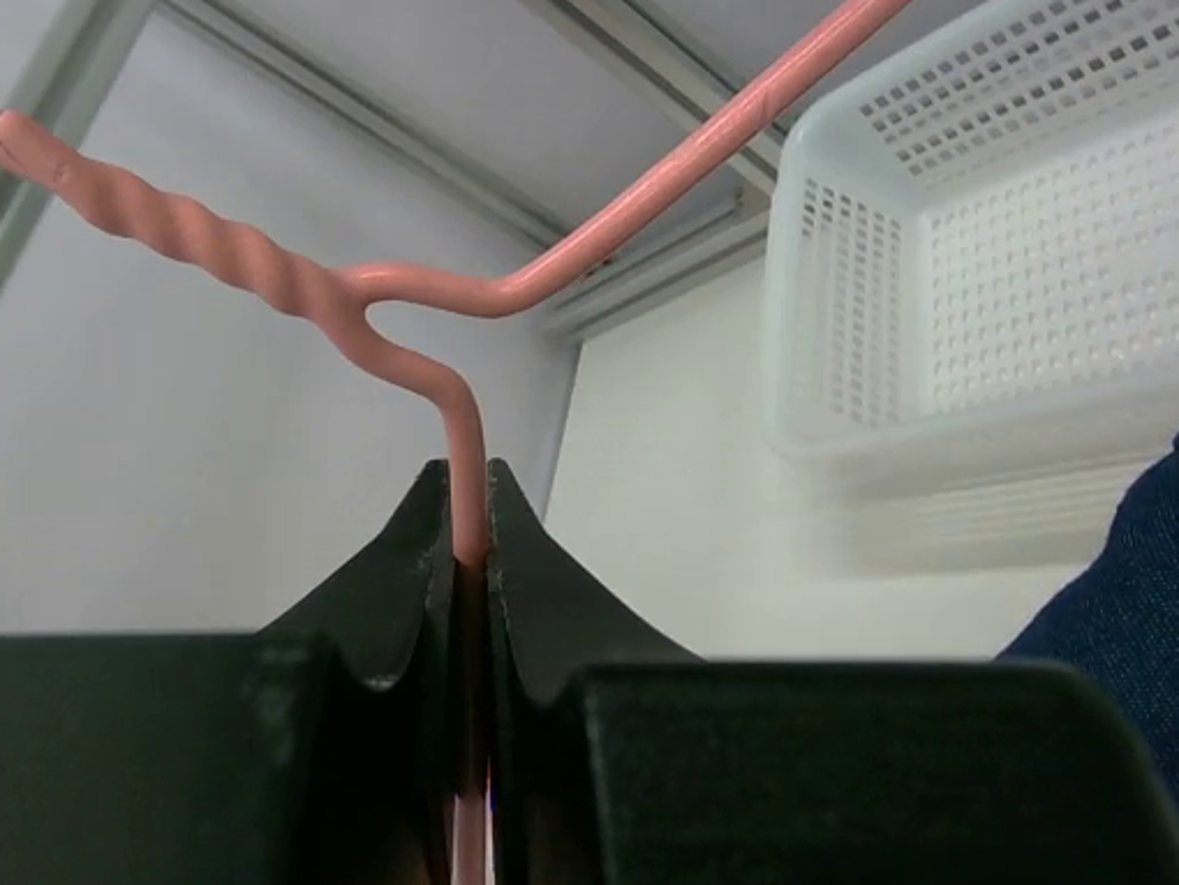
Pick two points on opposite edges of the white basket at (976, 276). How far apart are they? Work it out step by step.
Real size ≈ 26.2 cm
Opposite edges: (977, 8), (977, 470)
Apparent size = 470 - 8 = 462 px
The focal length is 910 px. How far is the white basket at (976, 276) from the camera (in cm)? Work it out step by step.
Depth = focal length × real size / apparent size = 910 × 26.2 / 462 = 51.6 cm
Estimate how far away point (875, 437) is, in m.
0.445
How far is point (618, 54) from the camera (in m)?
0.593
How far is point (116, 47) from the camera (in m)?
0.379
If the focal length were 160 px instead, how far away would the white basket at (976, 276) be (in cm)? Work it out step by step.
Depth = focal length × real size / apparent size = 160 × 26.2 / 462 = 9.1 cm
